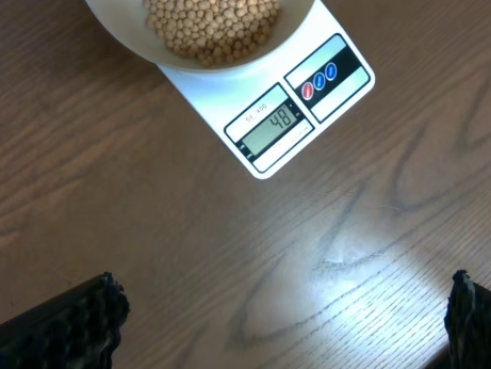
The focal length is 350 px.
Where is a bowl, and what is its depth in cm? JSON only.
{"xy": [129, 13], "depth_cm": 26.2}
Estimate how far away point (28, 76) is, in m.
0.310
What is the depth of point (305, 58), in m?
0.318
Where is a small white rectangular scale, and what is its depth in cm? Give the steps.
Position in the image: (268, 107)
Edge pixels: (211, 125), (334, 18)
Size in pixels = sqrt((334 - 211)^2 + (125 - 18)^2) = 163 px
Actual size: about 15.0 cm
Depth = focal length * actual size / size in pixels = 350 * 15.0 / 163 = 32.2 cm
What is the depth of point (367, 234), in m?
0.352
